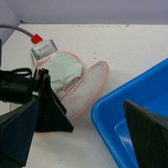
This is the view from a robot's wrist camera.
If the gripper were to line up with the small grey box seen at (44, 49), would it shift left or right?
left

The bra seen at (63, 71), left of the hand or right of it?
left

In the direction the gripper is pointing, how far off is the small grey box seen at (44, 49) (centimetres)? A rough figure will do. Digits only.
13

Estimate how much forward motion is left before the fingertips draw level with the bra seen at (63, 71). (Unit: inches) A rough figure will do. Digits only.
11

